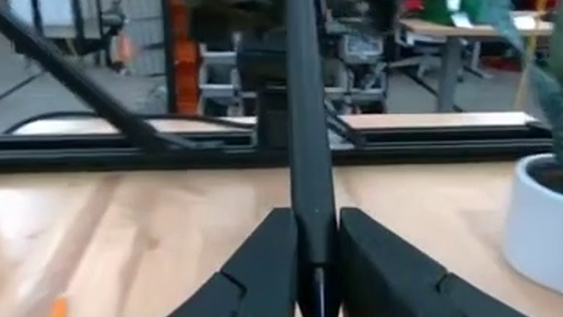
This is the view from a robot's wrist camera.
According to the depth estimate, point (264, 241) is 3.4 in from the camera.
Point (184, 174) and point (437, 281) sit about 19.5 in from each other.
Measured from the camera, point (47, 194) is 19.8 in away.
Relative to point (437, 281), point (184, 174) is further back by 18.8 in.
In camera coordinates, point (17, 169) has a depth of 21.5 in.
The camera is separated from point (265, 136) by 22.4 in.
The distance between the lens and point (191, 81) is 98.0 in.
